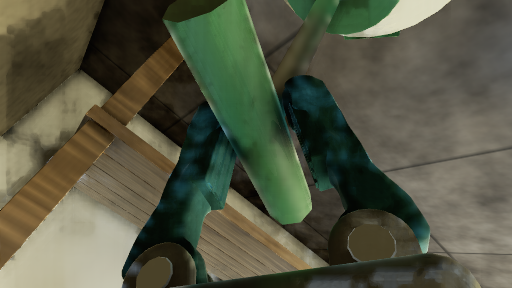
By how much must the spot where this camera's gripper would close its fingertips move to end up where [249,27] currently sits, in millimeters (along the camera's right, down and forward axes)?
(-4, -17, -42)

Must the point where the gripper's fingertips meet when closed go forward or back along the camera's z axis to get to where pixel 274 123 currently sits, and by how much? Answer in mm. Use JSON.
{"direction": "back", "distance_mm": 22}

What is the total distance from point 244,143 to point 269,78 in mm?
23

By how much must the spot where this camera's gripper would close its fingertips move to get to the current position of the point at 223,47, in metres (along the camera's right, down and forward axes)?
(-0.010, -0.011, -0.046)

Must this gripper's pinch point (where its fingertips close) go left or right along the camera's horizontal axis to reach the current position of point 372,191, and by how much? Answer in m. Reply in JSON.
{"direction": "right", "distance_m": 0.026}

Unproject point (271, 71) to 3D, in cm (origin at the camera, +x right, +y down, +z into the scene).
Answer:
(3.3, -15.2, 63.8)

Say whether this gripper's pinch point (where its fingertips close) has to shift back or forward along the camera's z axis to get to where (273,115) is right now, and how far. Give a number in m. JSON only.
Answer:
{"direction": "back", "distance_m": 0.024}

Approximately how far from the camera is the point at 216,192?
9.7 centimetres

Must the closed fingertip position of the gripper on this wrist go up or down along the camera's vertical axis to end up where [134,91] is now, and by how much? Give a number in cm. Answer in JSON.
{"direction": "up", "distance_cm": 7.2}

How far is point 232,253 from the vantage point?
0.703m

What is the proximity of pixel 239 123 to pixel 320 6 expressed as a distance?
93 mm

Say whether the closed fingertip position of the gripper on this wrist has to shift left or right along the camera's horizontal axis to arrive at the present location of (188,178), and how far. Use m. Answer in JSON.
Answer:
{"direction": "left", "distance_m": 0.023}

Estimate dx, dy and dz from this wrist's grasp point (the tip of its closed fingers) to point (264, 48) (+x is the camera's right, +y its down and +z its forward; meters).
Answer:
(0.014, -0.175, 0.477)

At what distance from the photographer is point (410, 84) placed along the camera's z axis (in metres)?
0.533

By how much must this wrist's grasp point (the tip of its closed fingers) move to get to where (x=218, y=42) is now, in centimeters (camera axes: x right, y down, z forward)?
(-1.2, -1.2, -4.7)

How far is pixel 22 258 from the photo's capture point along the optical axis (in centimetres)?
74.8

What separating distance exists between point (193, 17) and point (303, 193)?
0.086m

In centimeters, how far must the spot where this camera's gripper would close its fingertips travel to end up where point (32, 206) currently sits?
38.8

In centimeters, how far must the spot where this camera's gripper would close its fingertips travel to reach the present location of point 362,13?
11.8

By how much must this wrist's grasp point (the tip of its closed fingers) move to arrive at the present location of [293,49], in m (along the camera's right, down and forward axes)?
(0.014, -0.028, 0.010)
